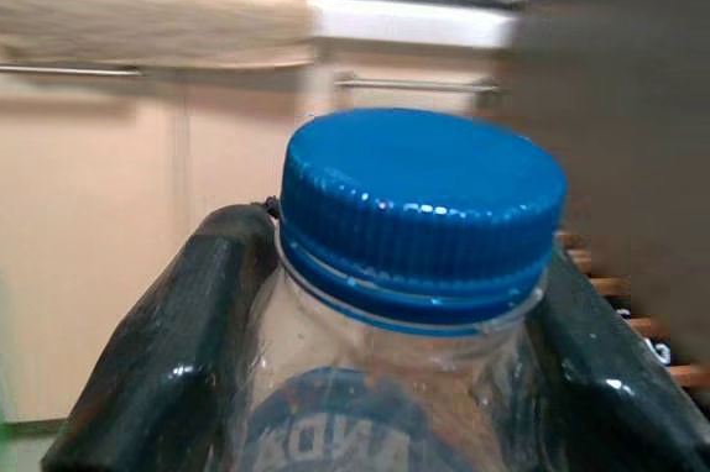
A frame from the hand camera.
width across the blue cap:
3 cm.
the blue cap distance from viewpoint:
6 cm.
